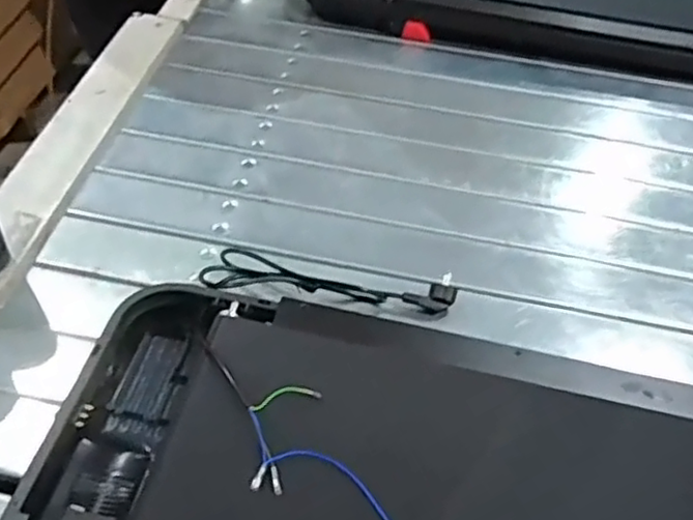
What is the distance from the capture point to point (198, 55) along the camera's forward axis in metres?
1.264

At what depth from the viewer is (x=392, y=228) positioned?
3.399ft

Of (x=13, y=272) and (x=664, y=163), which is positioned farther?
(x=664, y=163)

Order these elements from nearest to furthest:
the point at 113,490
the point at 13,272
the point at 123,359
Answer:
the point at 113,490 → the point at 123,359 → the point at 13,272

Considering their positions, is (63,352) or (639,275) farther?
(639,275)

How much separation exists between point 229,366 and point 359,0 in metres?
0.860

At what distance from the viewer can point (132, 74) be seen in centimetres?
120.9

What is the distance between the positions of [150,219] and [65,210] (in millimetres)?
125

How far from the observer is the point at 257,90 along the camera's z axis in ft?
3.941

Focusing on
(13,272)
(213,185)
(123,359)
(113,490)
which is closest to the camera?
(113,490)

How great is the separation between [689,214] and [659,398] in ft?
1.620

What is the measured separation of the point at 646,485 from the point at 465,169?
0.563 m

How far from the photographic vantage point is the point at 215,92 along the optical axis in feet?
3.894

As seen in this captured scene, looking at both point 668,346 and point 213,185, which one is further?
point 213,185

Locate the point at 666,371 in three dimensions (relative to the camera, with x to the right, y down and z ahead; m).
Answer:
(0.418, 0.148, 0.906)

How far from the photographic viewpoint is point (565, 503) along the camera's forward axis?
86.7cm

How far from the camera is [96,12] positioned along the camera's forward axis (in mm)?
1539

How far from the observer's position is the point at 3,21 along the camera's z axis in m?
1.927

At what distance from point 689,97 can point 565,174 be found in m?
0.370

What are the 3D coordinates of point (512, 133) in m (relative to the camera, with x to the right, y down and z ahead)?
(0.279, -0.210, 1.203)

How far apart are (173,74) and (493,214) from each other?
0.600m

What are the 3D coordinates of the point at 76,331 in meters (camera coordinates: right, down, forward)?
(-0.344, 0.093, 0.860)

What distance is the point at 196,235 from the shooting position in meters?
0.983
